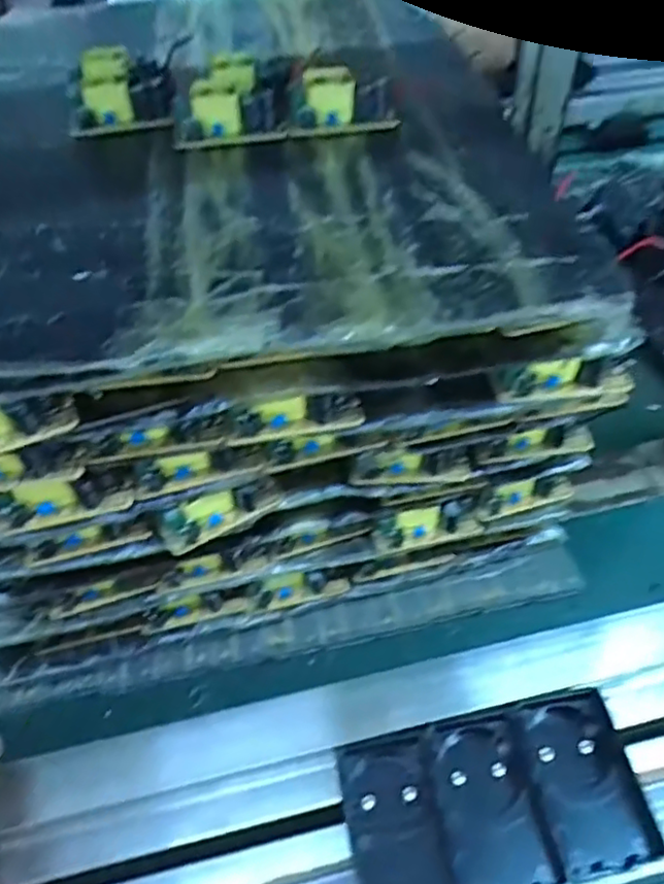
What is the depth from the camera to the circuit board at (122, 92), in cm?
41.8
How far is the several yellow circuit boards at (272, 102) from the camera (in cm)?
39.9
